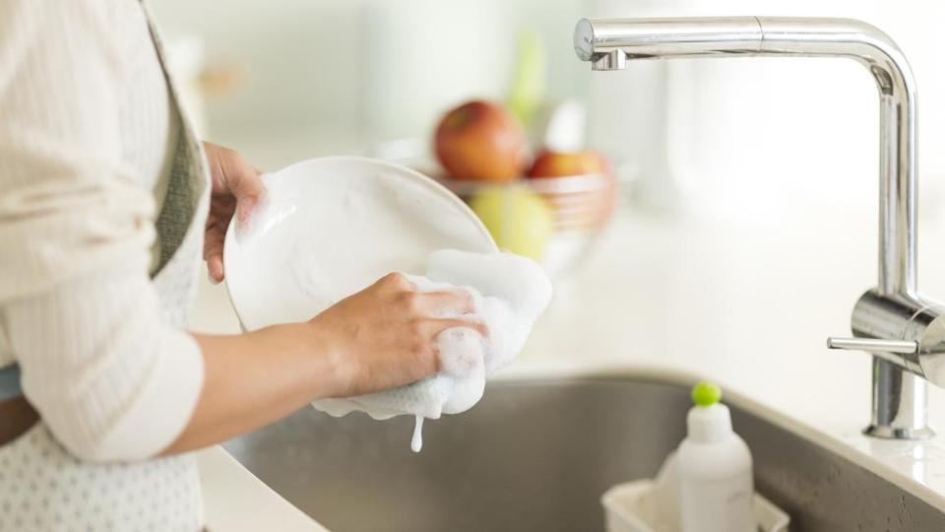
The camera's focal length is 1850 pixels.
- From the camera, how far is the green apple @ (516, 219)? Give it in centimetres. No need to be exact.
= 174
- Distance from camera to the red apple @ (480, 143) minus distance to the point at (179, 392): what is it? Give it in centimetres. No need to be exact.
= 84
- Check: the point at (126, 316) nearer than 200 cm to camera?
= yes
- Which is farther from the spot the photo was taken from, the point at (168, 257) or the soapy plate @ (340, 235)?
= soapy plate @ (340, 235)
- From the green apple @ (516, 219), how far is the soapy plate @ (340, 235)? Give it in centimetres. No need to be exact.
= 52
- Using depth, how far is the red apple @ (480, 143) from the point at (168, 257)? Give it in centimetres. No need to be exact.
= 77
